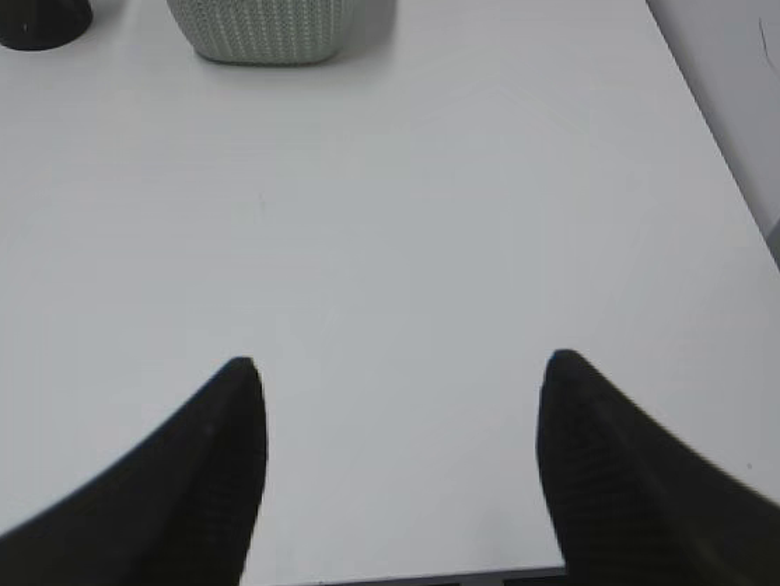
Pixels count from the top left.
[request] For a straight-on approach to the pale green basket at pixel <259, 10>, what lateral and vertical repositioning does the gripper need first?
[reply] Left by 9.6 centimeters; up by 3.5 centimeters.
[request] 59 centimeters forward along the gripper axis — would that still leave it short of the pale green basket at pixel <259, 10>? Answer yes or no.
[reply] No.
